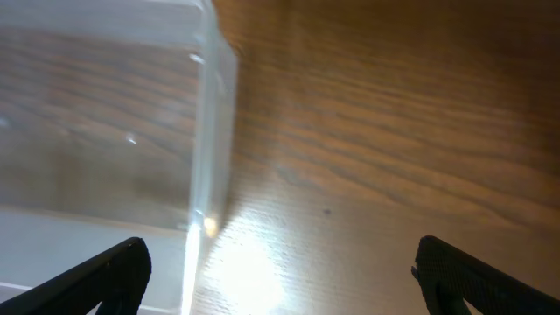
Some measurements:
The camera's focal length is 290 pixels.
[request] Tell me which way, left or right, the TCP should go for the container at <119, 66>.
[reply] left
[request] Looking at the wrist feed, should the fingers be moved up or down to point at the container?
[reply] up
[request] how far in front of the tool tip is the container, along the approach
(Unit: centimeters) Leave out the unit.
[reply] 18
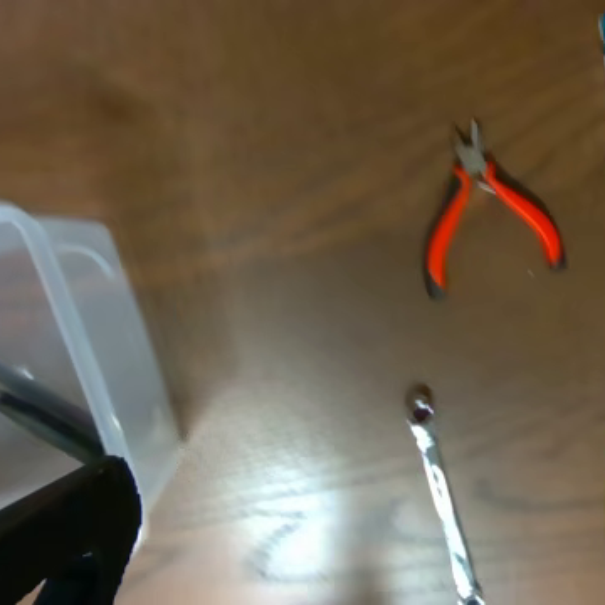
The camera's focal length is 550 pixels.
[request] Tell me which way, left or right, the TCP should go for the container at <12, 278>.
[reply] left
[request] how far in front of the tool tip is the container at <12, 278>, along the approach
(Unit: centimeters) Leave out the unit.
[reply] 25
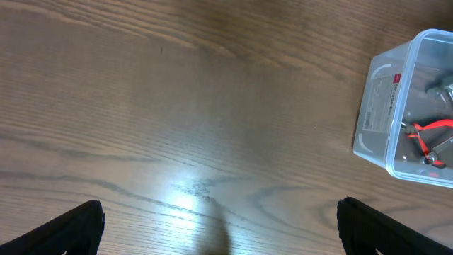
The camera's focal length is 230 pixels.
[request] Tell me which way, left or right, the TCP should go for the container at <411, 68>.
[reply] right
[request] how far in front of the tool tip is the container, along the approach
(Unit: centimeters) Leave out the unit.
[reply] 22
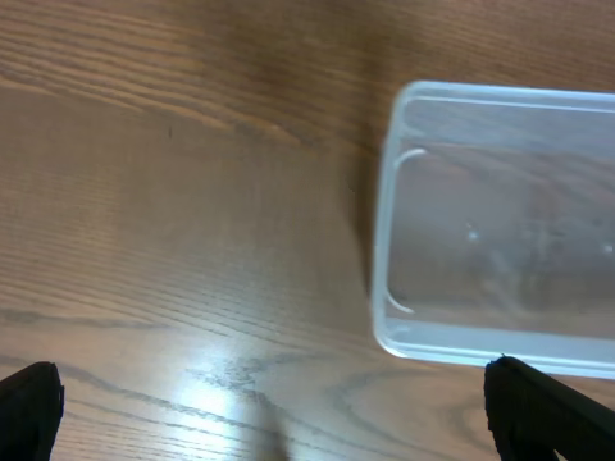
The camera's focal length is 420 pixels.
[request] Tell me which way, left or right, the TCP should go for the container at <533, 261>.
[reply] right
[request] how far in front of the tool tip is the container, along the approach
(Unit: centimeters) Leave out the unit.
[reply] 26
